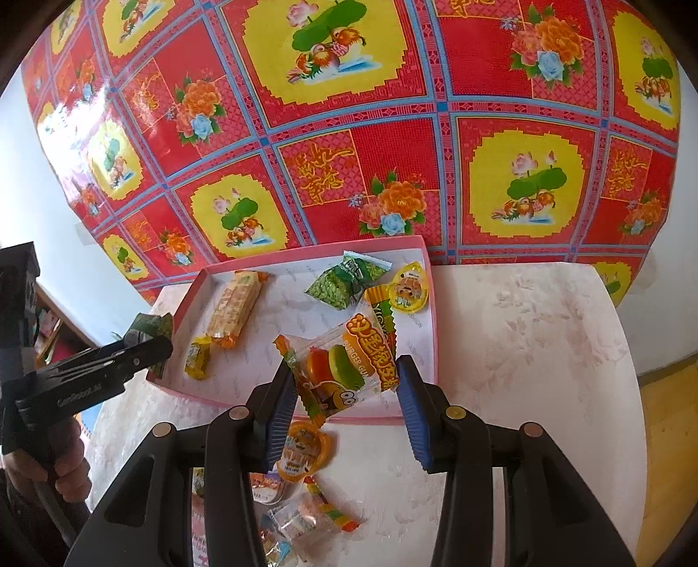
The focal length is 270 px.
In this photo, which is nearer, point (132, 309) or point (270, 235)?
point (270, 235)

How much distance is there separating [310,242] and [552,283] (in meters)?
0.256

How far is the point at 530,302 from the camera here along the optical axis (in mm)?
202

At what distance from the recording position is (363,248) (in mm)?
274

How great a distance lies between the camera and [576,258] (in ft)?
0.730

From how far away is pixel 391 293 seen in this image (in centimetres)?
23.2

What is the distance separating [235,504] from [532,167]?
10.44 inches

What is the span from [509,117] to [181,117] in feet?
0.935

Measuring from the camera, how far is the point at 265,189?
0.238 metres

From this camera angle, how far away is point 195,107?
0.558 ft

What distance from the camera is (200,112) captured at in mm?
174

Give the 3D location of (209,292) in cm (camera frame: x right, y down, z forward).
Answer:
(-18.8, 0.0, 32.3)

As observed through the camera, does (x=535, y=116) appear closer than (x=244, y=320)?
Yes

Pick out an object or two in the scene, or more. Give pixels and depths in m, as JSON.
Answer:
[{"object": "burger gummy", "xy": [344, 370], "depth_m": 0.109}]

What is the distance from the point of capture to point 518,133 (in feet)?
0.491

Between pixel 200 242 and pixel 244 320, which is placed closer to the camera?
pixel 244 320

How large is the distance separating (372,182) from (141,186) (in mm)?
282

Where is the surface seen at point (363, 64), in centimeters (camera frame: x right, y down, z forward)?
(1.0, -16.2, 13.9)
